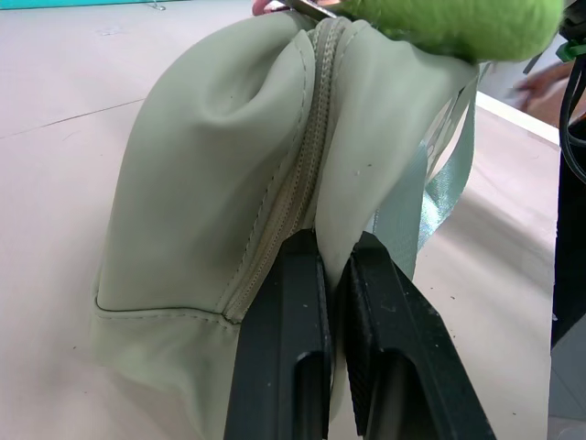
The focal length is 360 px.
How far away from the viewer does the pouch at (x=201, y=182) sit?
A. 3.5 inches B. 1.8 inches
A.
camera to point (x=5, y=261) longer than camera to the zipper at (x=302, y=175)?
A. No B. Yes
B.
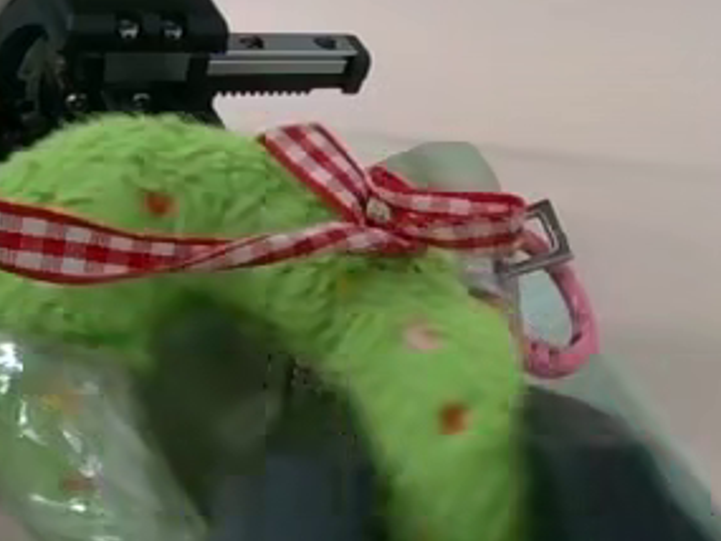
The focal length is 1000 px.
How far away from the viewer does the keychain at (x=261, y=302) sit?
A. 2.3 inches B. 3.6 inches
B.
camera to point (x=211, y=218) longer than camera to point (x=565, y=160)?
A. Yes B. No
B.
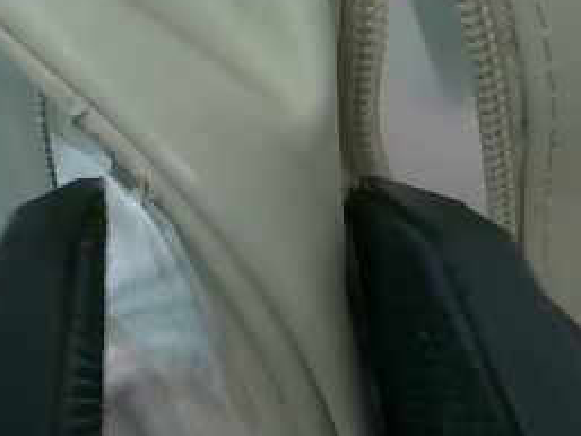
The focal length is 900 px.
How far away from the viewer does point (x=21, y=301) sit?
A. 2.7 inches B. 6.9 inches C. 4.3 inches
A.
